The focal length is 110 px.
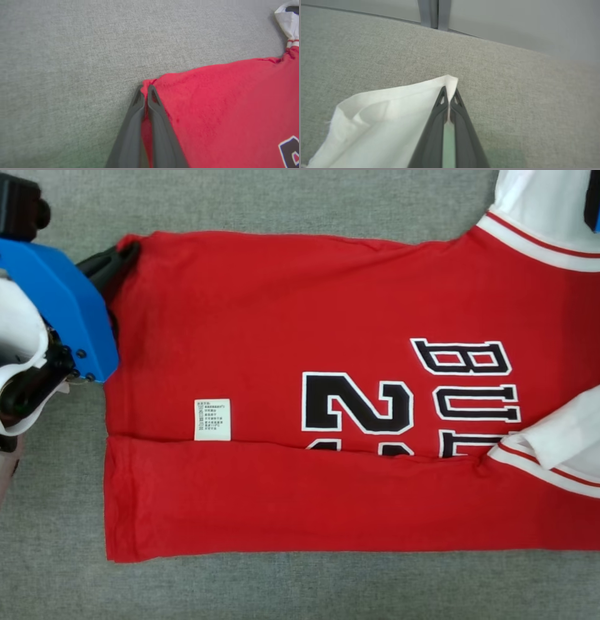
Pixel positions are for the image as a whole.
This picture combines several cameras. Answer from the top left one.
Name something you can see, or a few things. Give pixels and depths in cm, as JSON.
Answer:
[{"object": "red cloth", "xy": [222, 105], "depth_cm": 11.4}]

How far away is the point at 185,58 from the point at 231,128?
0.081 m

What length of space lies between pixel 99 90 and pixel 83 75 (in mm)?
19

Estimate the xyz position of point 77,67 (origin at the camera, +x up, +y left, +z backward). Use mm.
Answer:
(11, 60, -95)

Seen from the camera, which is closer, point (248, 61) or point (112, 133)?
point (112, 133)

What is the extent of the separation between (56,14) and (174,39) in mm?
121

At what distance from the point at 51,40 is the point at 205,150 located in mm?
166

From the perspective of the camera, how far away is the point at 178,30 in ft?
0.427

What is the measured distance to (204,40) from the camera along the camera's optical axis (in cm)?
13.2

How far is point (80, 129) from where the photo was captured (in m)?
0.083

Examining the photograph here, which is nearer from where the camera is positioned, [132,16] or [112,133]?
[112,133]

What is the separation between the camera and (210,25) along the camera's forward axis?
0.472ft

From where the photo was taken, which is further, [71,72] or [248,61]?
[248,61]

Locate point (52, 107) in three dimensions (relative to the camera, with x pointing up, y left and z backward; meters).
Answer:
(-0.020, 0.072, -0.083)

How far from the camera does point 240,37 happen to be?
149 mm

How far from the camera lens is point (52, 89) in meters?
0.086

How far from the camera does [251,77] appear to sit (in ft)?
0.438

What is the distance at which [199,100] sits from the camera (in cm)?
11.0
